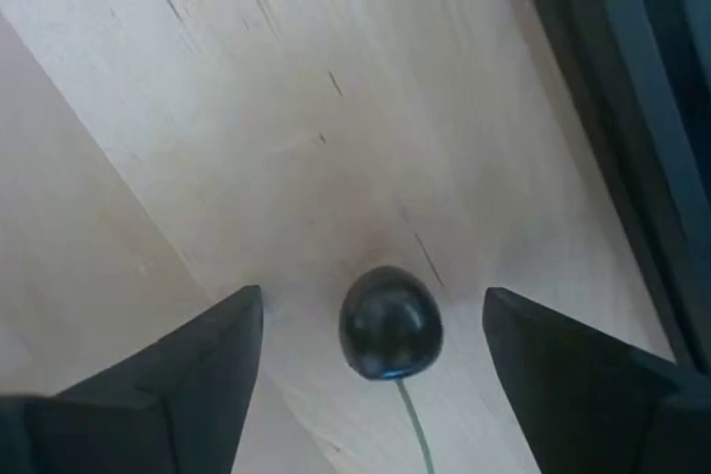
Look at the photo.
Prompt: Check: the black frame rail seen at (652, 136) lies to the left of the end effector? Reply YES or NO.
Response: NO

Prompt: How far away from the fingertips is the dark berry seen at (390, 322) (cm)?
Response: 1.1

